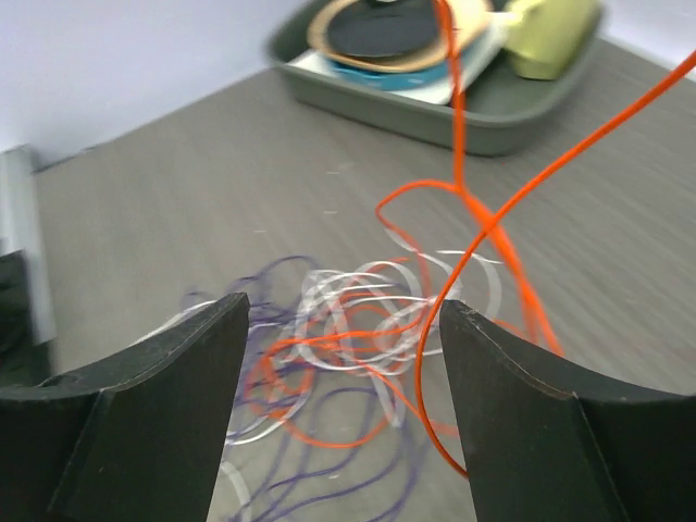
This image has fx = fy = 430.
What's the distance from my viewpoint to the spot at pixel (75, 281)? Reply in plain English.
Roughly 0.428m.
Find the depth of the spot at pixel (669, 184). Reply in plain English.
The camera is 0.385m from the spot at pixel (669, 184).
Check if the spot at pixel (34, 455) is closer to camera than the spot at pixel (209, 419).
Yes
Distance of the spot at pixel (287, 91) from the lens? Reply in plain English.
The spot at pixel (287, 91) sits about 0.556m away.
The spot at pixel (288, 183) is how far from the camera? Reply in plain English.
0.461m.
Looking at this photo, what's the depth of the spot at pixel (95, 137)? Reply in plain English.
It's about 0.613m away.
